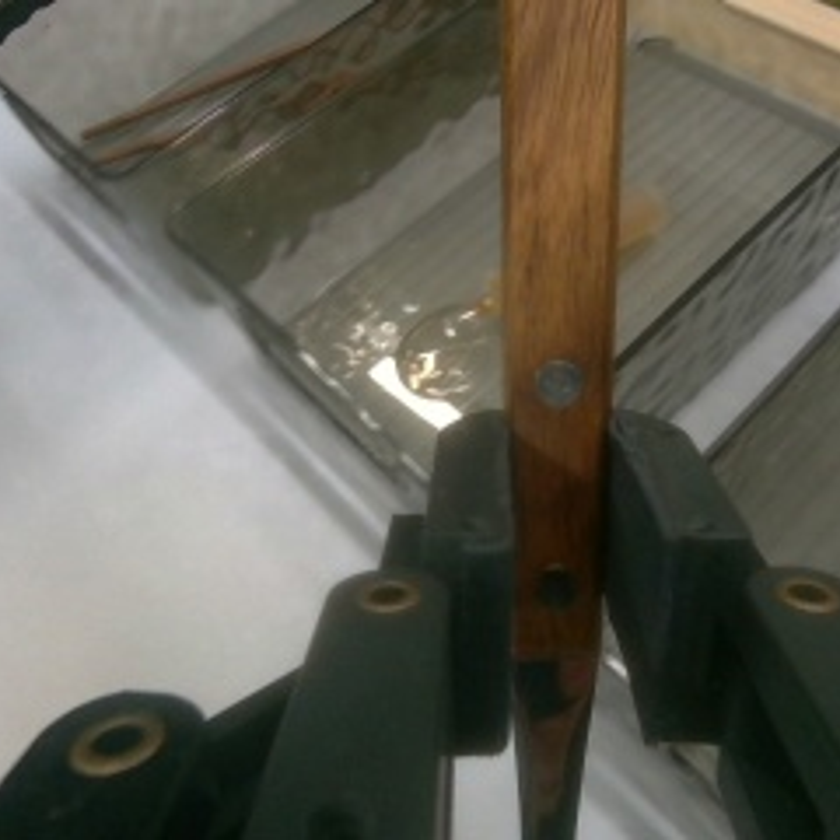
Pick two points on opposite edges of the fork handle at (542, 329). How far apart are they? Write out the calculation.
Actual span ≈ 1.2 cm
Edge pixels: (505, 329), (610, 329)
Span in pixels = 610 - 505 = 105 px
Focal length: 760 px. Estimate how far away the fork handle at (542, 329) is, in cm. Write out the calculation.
Depth = focal length × actual span / span in pixels = 760 × 1.2 / 105 = 8.7 cm
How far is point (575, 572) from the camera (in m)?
0.09
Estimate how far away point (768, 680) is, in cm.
6.3
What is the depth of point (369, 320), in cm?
31.9
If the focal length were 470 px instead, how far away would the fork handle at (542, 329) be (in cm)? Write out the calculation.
Depth = focal length × actual span / span in pixels = 470 × 1.2 / 105 = 5.4 cm
